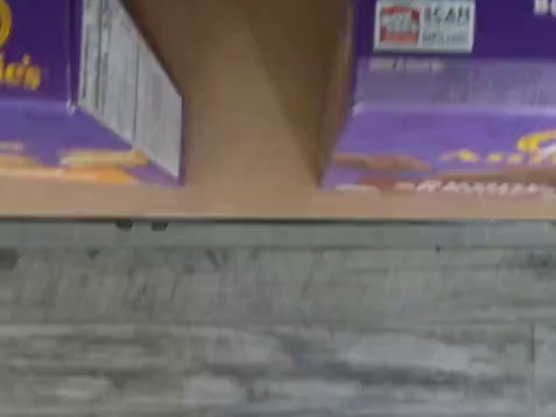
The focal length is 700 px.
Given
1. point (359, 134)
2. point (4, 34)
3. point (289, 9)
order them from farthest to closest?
point (289, 9) → point (359, 134) → point (4, 34)

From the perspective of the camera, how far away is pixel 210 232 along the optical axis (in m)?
0.448

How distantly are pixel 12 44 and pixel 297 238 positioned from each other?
0.284m

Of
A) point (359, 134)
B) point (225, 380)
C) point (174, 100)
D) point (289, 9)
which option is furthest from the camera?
point (225, 380)

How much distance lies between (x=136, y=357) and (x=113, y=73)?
0.858 feet

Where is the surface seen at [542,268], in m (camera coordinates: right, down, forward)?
(0.166, 0.038, 0.444)

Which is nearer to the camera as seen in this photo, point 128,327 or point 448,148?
point 448,148

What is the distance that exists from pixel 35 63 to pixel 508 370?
358 mm

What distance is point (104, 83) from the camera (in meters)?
0.211

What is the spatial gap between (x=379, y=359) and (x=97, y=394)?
179mm

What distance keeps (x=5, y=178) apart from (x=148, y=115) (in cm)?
14.3

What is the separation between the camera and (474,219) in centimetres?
38.4

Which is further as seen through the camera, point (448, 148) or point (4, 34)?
point (448, 148)

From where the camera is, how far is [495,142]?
0.214 m

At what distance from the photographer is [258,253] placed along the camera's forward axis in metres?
0.447

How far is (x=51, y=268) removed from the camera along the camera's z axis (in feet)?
1.467

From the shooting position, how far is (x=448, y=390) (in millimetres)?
439

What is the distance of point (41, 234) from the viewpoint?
0.449 meters

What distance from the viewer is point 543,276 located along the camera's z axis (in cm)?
44.4

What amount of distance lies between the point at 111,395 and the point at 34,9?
31.1cm

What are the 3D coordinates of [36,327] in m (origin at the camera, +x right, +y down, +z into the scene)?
(-0.153, 0.076, 0.444)

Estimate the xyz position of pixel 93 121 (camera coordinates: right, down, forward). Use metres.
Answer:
(-0.053, -0.025, 0.204)

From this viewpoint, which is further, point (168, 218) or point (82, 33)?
point (168, 218)
